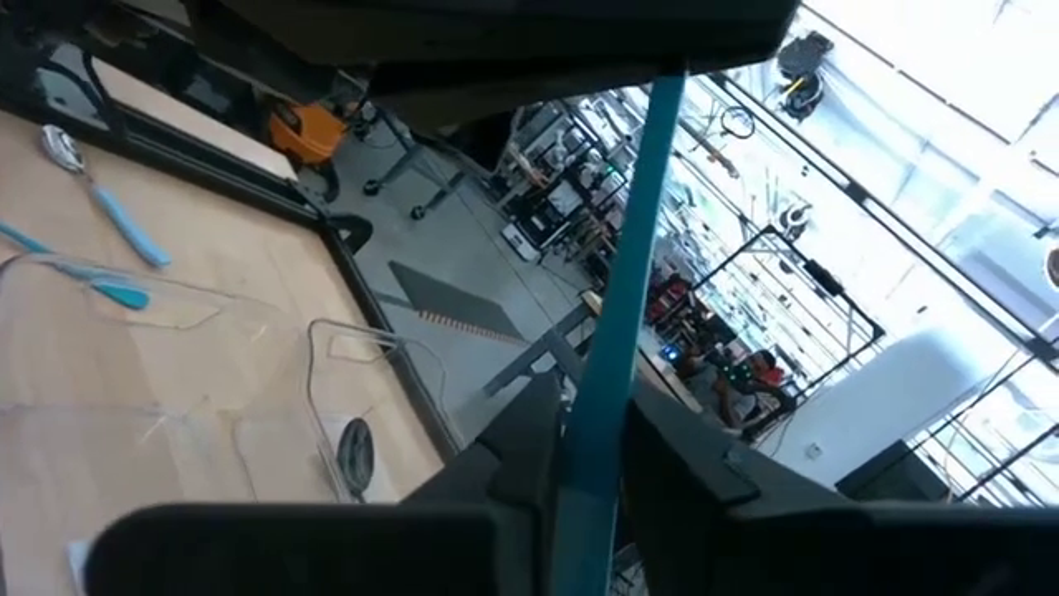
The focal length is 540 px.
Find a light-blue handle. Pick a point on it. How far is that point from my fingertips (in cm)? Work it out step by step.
Where the fingertips would meet: pixel (586, 391), depth ~ 10.9 cm
Light-blue handle: pixel (156, 257), depth ~ 44.8 cm
Forward = object depth - fingertip depth = 44.8 - 10.9 = 33.9 cm
Right of the fingertips ~ -33.0 cm
Down from the fingertips ~ -5.5 cm
Straight-line distance = sqrt(forward**2 + right**2 + down**2) = sqrt(33.9**2 + (-33.0)**2 + (-5.5)**2) = 47.6 cm
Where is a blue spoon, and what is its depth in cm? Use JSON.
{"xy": [129, 297], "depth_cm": 40.5}
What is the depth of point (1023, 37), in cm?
331.3
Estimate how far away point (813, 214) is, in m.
4.124
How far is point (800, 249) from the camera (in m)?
4.101
